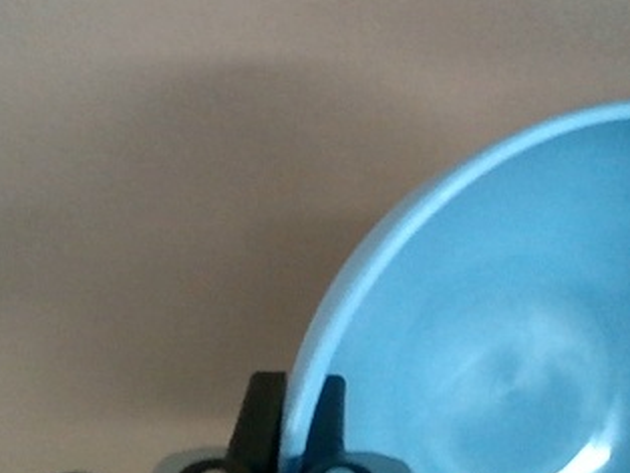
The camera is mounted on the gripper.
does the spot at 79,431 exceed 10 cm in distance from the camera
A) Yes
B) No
A
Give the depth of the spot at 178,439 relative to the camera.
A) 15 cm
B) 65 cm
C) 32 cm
C
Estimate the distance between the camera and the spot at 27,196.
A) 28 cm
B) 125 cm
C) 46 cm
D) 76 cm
A
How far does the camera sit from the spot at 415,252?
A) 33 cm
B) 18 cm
B
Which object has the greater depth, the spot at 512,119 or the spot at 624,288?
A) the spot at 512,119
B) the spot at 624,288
A
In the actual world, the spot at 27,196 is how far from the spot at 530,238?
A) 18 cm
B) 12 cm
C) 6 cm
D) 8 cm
A
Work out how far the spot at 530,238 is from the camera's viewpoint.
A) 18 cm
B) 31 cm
A
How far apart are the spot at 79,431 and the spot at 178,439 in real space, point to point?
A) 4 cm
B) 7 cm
A
